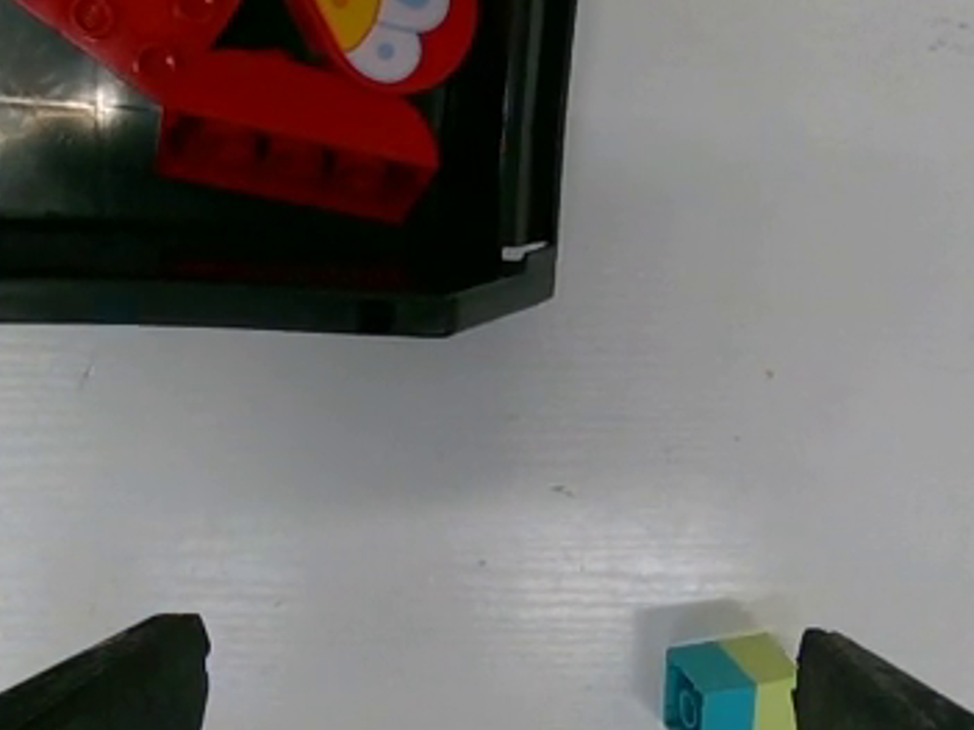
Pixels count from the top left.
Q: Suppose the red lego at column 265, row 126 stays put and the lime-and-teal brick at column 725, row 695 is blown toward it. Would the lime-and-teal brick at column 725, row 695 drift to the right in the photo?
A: No
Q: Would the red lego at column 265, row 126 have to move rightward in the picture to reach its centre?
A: Yes
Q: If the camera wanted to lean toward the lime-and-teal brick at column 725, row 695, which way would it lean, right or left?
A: Right
